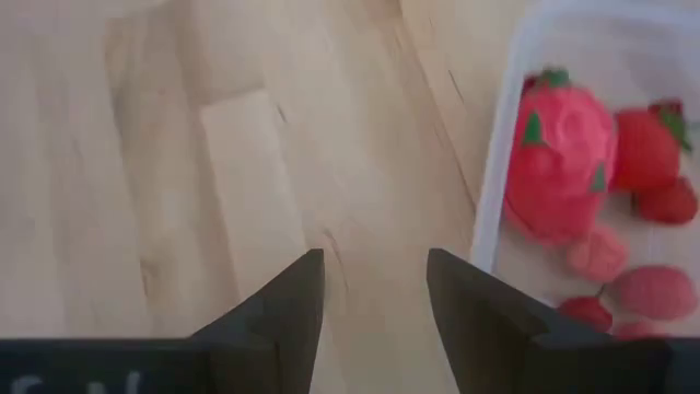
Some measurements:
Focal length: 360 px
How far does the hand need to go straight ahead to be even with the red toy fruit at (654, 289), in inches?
1.3
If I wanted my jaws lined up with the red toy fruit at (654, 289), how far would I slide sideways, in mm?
right by 122
